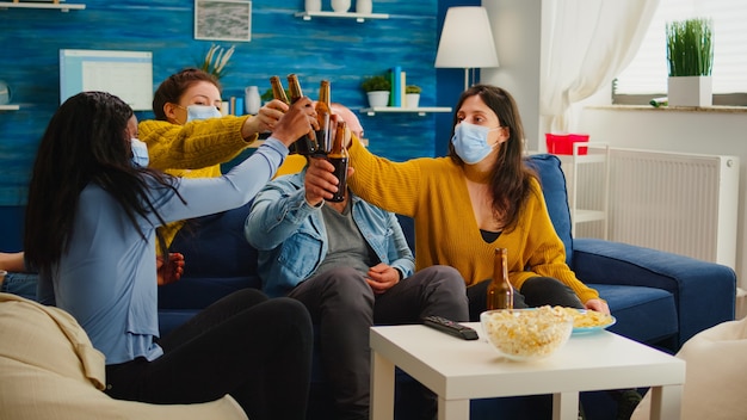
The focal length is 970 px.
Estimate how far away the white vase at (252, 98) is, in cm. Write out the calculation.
Opposite edges: (252, 85), (253, 114)
Actual span ≈ 16.6 cm
Span in the image = √((253 - 252)² + (114 - 85)²) = 29 px
Depth = focal length × actual span / span in the image = 970 × 16.6 / 29 = 555.2 cm
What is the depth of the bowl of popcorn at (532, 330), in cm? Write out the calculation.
Opposite edges: (481, 330), (573, 323)
Actual span ≈ 19.1 cm
Span in the image = √((573 - 481)² + (330 - 323)²) = 92 px
Depth = focal length × actual span / span in the image = 970 × 19.1 / 92 = 201.4 cm
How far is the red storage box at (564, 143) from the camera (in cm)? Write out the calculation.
Opposite edges: (545, 140), (589, 140)
Actual span ≈ 22.9 cm
Span in the image = 589 - 545 = 44 px
Depth = focal length × actual span / span in the image = 970 × 22.9 / 44 = 504.8 cm
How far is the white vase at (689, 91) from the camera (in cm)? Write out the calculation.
Opposite edges: (667, 91), (712, 91)
Actual span ≈ 20.6 cm
Span in the image = 712 - 667 = 45 px
Depth = focal length × actual span / span in the image = 970 × 20.6 / 45 = 444.0 cm
